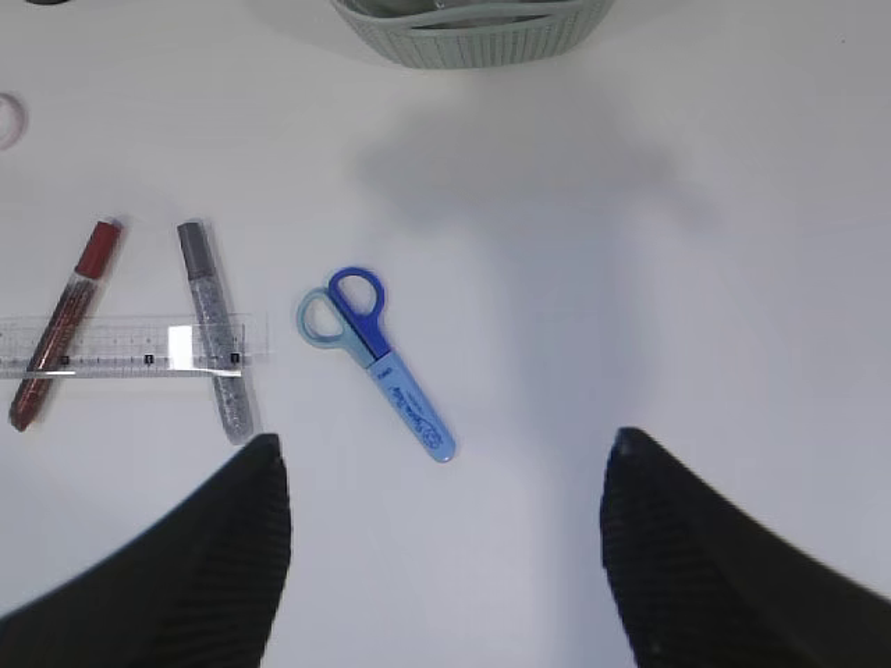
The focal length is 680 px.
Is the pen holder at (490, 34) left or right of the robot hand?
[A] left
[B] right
[B]
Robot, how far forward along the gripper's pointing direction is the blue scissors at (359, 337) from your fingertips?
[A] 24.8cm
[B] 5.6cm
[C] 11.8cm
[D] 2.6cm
[A]
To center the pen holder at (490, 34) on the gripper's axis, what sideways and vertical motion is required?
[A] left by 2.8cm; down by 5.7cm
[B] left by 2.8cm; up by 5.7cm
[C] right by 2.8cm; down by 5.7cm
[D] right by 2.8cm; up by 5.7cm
[D]
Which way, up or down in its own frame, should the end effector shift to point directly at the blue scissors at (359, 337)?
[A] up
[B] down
[B]
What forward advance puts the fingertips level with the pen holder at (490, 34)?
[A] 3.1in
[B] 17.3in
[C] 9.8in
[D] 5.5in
[C]
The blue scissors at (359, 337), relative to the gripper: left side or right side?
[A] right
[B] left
[B]
